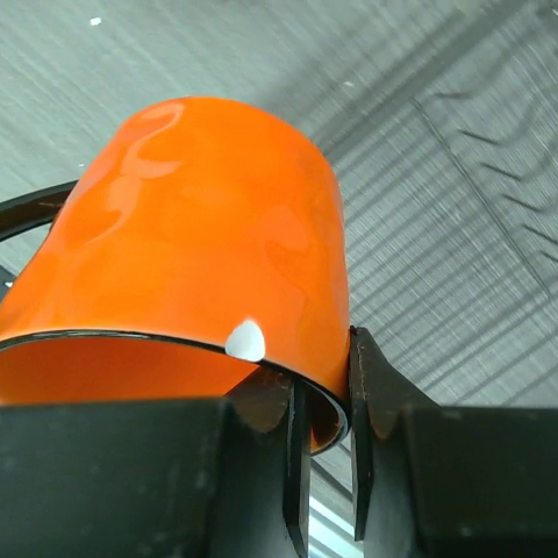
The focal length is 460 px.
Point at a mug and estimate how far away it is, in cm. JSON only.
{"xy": [190, 233], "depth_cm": 9.6}
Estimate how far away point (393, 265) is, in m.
0.38
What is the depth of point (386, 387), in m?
0.09
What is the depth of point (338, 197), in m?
0.15
